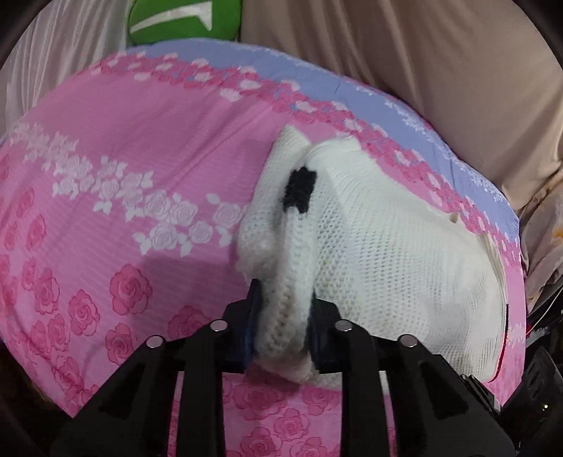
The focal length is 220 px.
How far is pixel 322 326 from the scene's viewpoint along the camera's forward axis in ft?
0.269

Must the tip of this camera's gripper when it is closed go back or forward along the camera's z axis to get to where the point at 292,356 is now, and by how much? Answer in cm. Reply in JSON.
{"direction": "back", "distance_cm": 3.8}

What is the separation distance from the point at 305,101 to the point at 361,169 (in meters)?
0.181

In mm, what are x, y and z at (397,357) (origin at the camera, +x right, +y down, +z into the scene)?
(44, 48, 62)

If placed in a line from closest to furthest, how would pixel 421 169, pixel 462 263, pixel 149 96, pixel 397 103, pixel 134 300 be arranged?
pixel 134 300 → pixel 462 263 → pixel 149 96 → pixel 421 169 → pixel 397 103

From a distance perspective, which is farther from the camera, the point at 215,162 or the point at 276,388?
the point at 215,162

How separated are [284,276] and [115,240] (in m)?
0.139

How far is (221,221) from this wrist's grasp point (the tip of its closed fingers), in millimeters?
77

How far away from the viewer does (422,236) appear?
0.635 feet

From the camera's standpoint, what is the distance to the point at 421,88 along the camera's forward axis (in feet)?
1.288

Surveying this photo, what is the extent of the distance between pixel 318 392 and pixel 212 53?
570 mm

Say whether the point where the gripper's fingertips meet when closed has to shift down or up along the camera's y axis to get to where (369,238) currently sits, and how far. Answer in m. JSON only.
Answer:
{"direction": "up", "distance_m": 0.027}

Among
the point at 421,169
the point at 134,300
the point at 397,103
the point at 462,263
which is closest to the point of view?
the point at 134,300

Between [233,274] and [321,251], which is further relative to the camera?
[233,274]

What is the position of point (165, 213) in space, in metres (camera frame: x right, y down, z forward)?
(-0.096, -0.013, 0.160)

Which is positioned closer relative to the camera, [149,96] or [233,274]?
[233,274]

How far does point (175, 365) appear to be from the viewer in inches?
2.50

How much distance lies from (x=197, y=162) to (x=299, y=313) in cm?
16.9

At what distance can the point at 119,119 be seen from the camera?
192mm

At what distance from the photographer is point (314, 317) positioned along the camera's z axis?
9.0 centimetres

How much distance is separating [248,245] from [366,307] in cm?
9.3

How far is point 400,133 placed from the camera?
378mm

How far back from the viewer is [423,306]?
0.154 metres

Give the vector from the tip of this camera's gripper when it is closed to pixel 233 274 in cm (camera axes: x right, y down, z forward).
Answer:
(-3.6, -0.1, 2.6)

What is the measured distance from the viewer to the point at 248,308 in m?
0.091

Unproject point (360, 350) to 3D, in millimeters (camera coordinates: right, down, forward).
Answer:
(27, 42, 63)

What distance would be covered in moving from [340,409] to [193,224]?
195 millimetres
